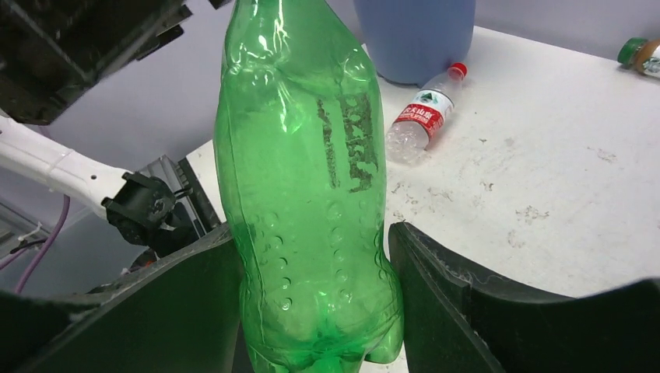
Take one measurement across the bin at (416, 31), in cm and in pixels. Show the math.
Real span ~ 19.5 cm
Edge pixels: (366, 43), (470, 43)
Span in the image = 470 - 366 = 104 px
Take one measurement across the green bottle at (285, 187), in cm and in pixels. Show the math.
Real span ~ 5.2 cm
Edge pixels: (221, 194), (386, 177)
Span in the image = sqrt((386 - 221)**2 + (194 - 177)**2) = 166 px
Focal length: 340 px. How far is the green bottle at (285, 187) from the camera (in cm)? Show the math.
Distance = focal length * real span / span in the image = 340 * 5.2 / 166 = 10.7 cm
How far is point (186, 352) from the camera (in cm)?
8.1
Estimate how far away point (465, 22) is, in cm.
59.2
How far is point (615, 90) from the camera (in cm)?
52.9
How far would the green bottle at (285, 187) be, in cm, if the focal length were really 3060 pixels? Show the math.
Distance = focal length * real span / span in the image = 3060 * 5.2 / 166 = 95.9 cm
